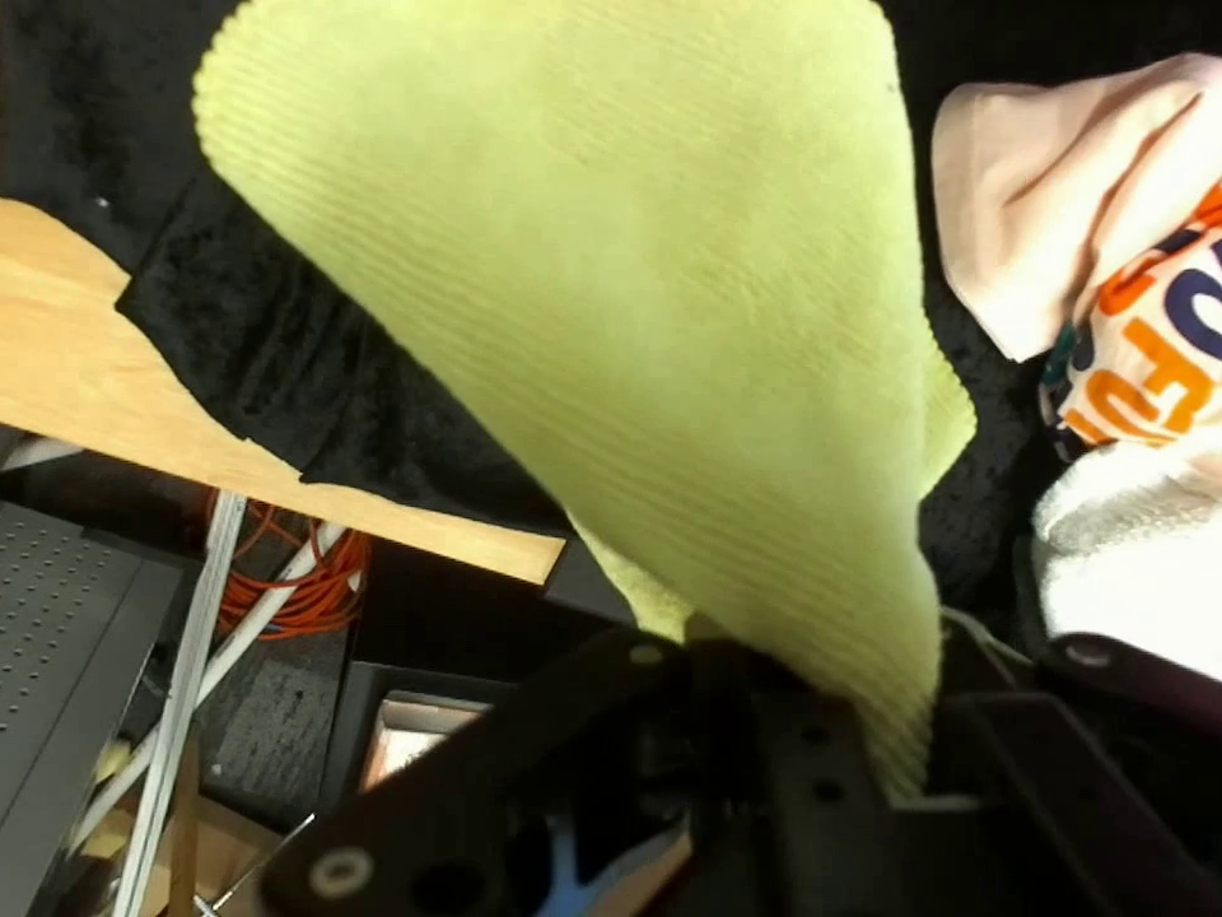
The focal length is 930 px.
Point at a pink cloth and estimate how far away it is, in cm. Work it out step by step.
Position in the image: (1174, 243)
Opposite edges: (1124, 440), (1219, 59)
Span in the image = sqrt((1219 - 1124)^2 + (440 - 59)^2) = 393 px
Actual span: about 14.9 cm
Depth = focal length * actual span / span in the image = 930 * 14.9 / 393 = 35.3 cm
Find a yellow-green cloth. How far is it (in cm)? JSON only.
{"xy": [592, 180], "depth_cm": 13.7}
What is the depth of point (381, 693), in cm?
95.2
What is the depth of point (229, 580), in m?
1.369
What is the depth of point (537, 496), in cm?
43.0
